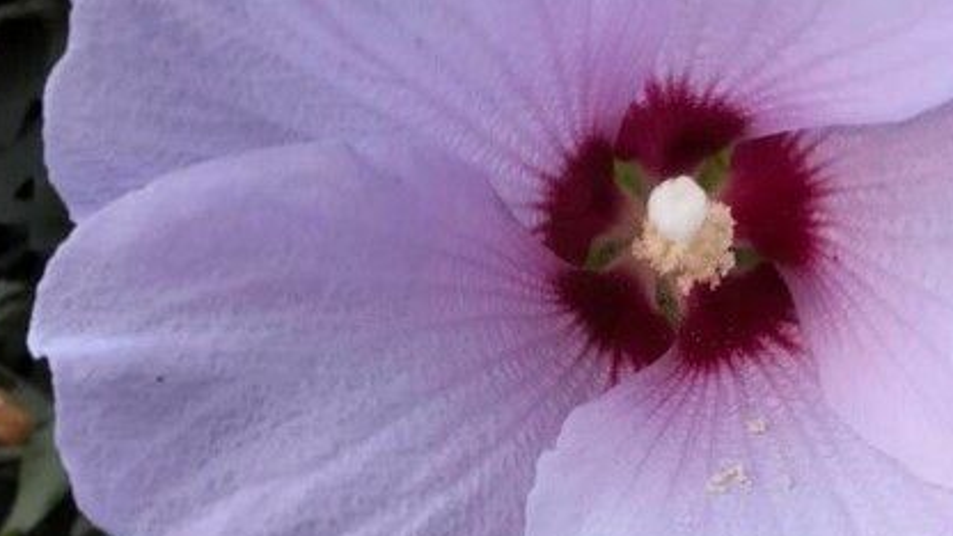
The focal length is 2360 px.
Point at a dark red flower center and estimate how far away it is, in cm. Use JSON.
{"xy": [617, 223], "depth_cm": 19.9}
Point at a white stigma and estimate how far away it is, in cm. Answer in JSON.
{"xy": [686, 237], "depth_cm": 18.8}
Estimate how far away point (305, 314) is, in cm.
17.2
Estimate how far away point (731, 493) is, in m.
0.18
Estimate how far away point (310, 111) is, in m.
0.17
